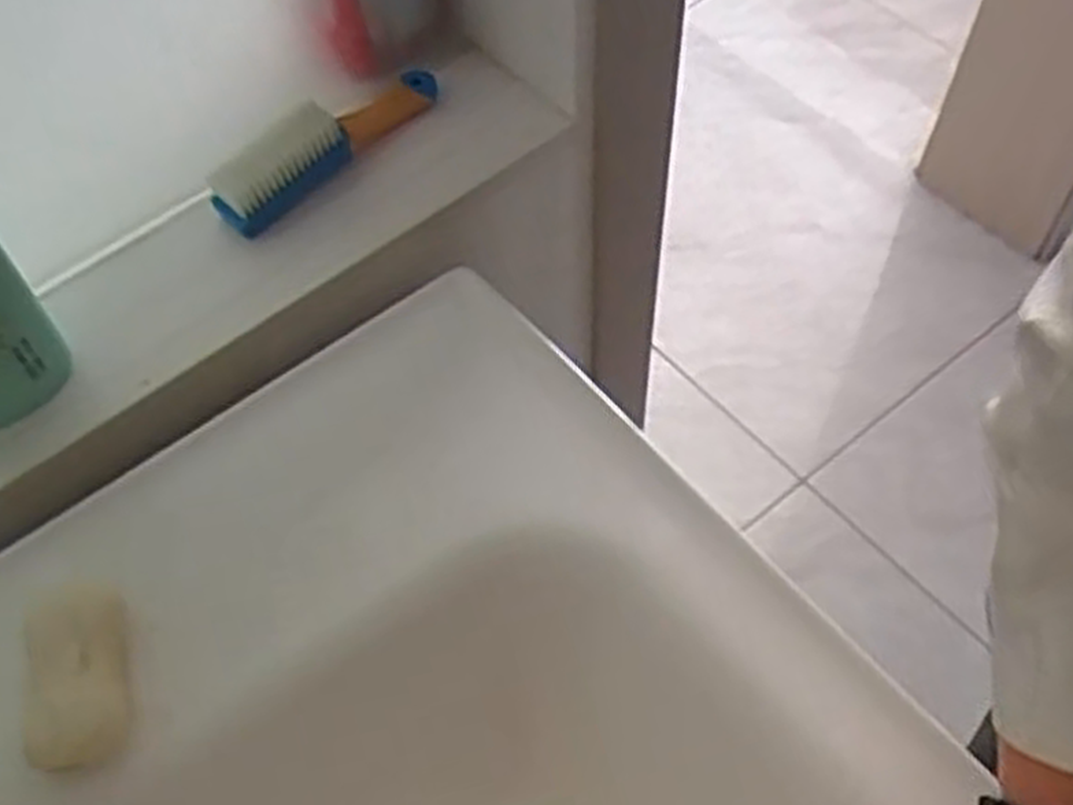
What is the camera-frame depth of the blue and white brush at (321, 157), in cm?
64.0
